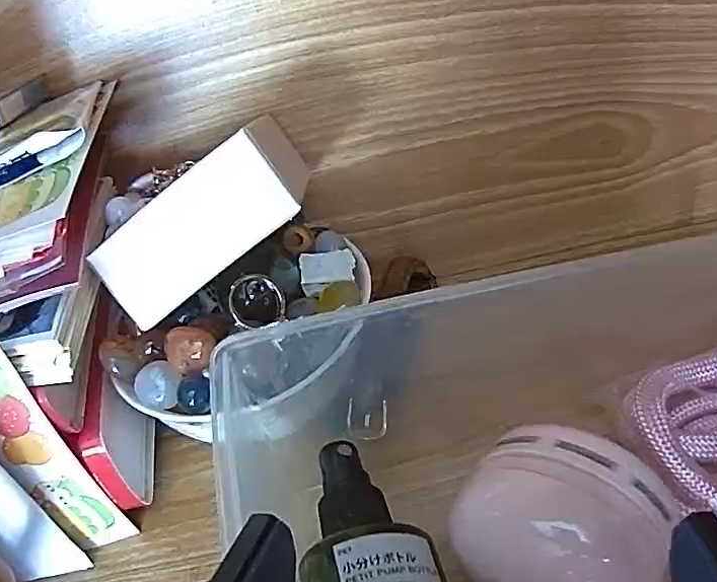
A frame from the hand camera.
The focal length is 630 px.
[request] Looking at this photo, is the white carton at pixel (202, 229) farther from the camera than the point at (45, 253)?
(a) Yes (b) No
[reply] a
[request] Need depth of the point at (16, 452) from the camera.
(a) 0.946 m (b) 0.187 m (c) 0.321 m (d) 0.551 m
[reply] b
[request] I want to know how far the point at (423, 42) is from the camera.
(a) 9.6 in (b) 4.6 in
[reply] a
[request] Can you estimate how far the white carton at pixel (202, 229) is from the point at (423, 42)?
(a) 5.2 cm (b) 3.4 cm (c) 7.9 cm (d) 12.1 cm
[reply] d
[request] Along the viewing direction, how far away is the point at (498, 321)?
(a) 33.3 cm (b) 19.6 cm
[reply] b
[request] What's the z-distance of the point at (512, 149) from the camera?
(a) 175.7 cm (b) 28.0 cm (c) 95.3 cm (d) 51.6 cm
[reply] b
